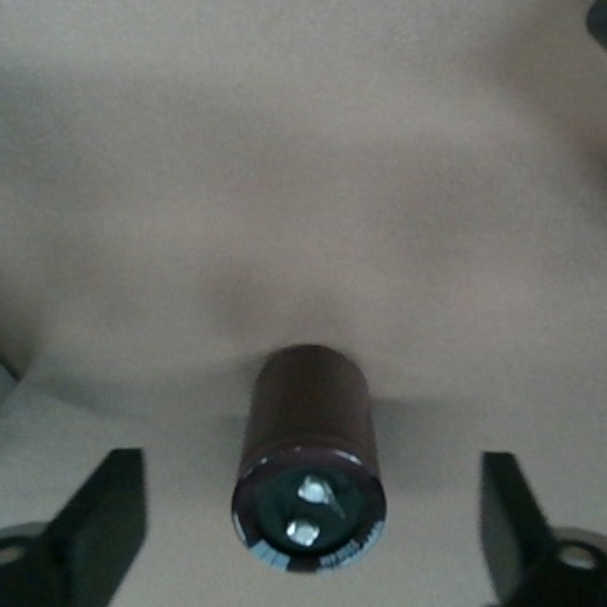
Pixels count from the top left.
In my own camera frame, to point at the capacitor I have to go up.
